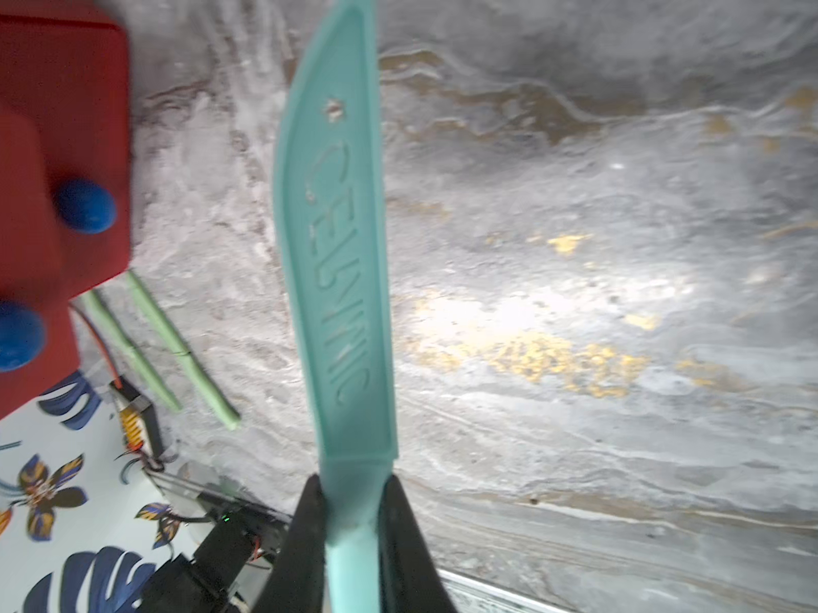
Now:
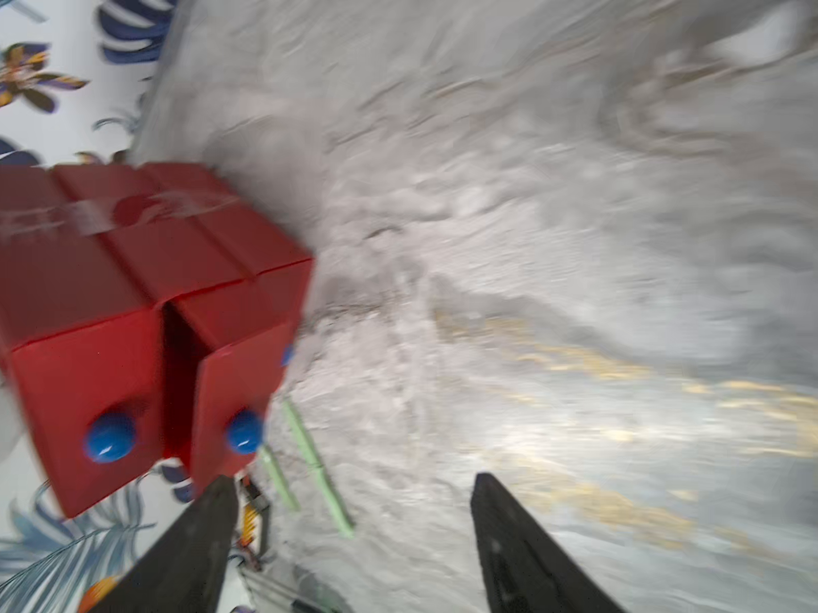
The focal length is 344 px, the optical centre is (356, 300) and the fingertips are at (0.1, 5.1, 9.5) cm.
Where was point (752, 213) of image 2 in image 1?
out of view
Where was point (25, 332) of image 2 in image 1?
out of view
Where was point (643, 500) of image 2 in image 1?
[579, 338]
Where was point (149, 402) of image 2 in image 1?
out of view
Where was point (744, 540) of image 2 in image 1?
[707, 372]
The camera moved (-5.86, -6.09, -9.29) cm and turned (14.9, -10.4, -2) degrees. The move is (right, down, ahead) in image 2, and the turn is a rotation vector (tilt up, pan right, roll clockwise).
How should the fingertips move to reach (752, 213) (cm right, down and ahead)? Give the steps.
Same point in image 1: out of view, so can't triangulate
Depth by eye ≈ 15.1 cm
Right of the camera ≈ 17.5 cm
Down from the camera ≈ -3.6 cm
Offset = (right, down, depth) - fingertips = (17.5, -3.6, 15.1) - (0.1, 5.1, 9.5) = (17.4, -8.7, 5.6) cm
Between the fingers? no
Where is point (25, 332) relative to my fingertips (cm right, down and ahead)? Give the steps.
Same point in image 1: out of view, so can't triangulate
Depth by eye ≈ 18.5 cm
Right of the camera = (x - centre x) × depth / focal length = (25 - 356) × 18.5 / 344 = -17.8 cm
Down from the camera = (y - centre y) × depth / focal length = (332 - 300) × 18.5 / 344 = 1.7 cm
Offset = (right, down, depth) - fingertips = (-17.8, 1.7, 18.5) - (0.1, 5.1, 9.5) = (-17.9, -3.4, 9.0) cm
Between the fingers? no
